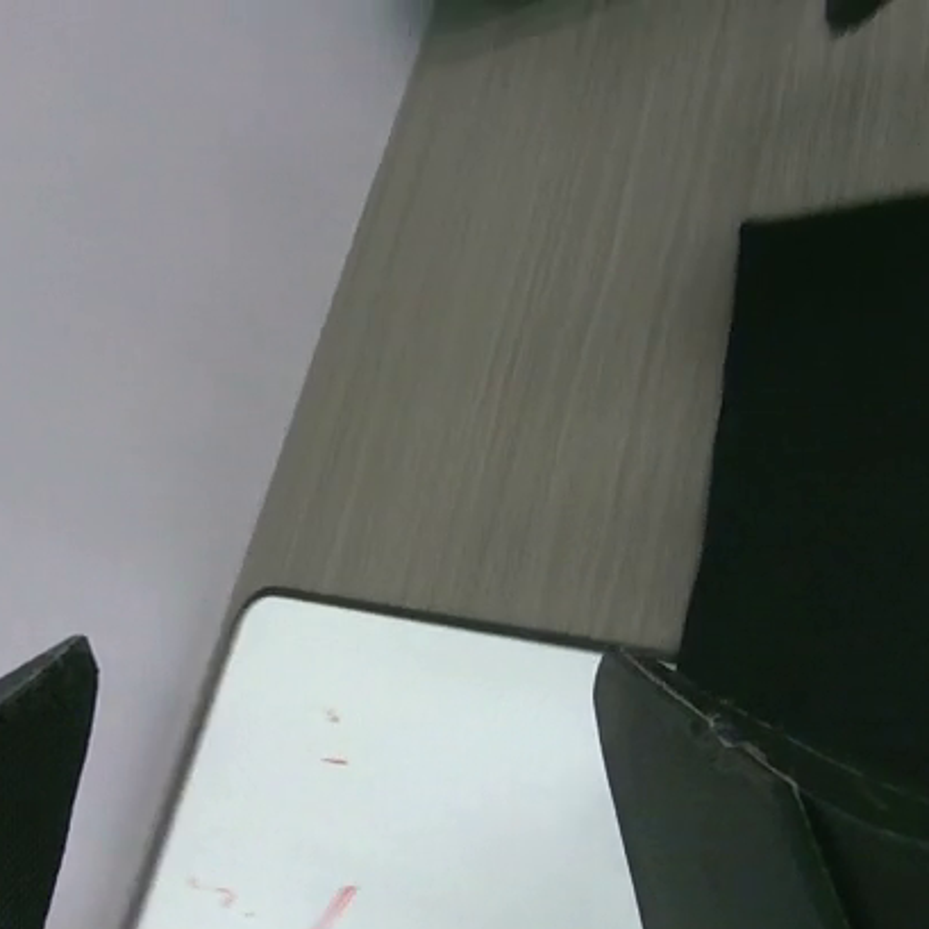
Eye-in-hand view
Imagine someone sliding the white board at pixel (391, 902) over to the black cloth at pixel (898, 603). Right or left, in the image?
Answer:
right
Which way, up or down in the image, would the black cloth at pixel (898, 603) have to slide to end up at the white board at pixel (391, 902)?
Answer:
down
